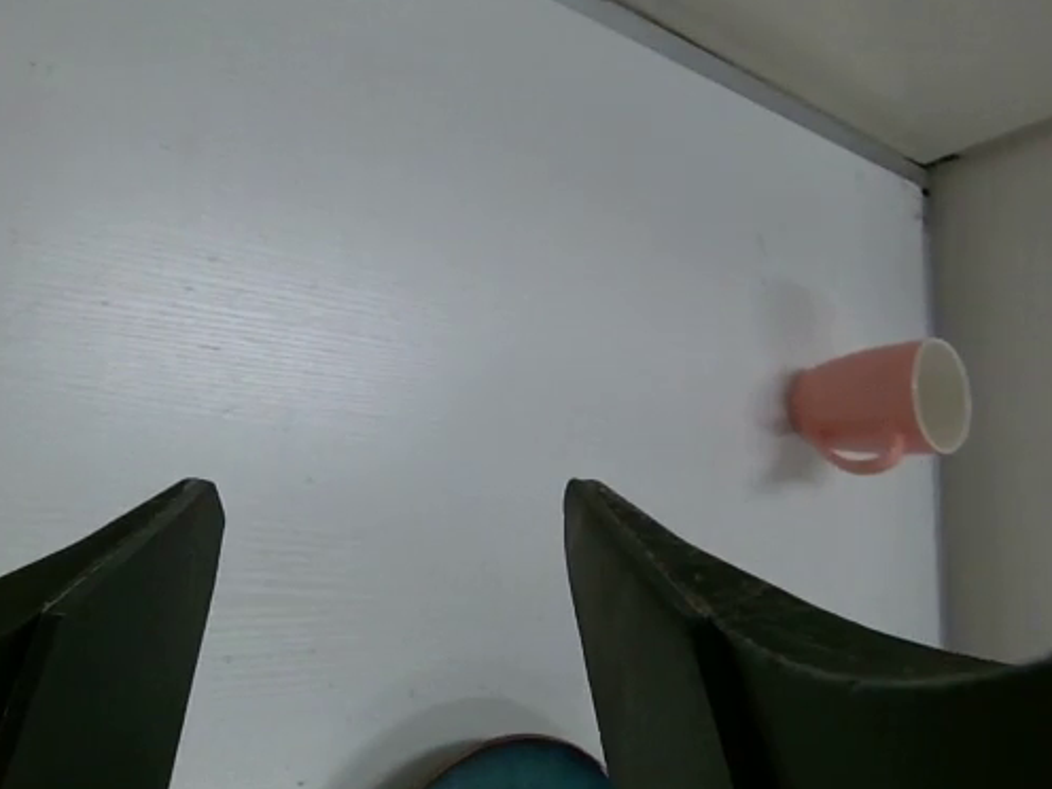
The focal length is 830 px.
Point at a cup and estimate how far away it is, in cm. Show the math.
Location: (883, 401)
Opposite edges: (866, 351), (896, 464)
Span in pixels = sqrt((896 - 866)^2 + (464 - 351)^2) = 117 px
Actual span: about 8.4 cm
Depth = focal length * actual span / span in pixels = 830 * 8.4 / 117 = 59.6 cm
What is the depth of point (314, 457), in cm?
42.1
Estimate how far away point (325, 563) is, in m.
0.42
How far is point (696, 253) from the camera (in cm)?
60.6
